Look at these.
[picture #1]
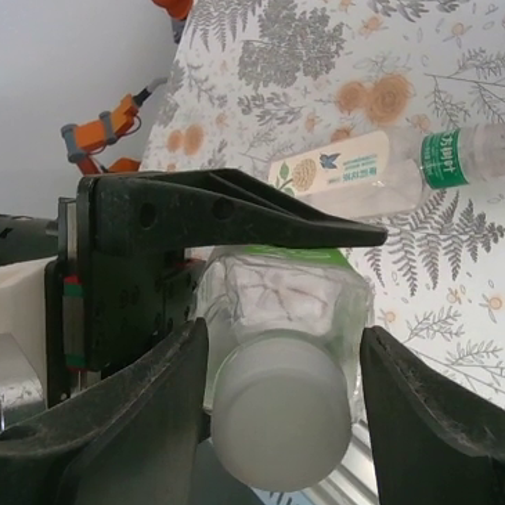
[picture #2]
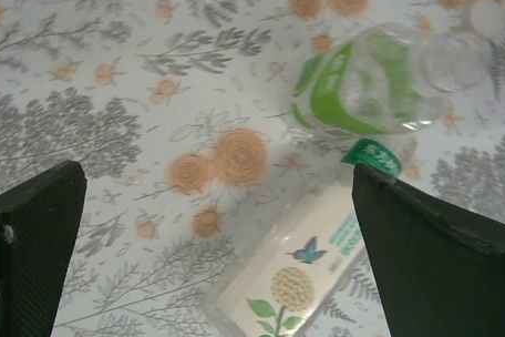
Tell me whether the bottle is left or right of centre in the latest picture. Right
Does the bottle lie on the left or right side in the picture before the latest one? Right
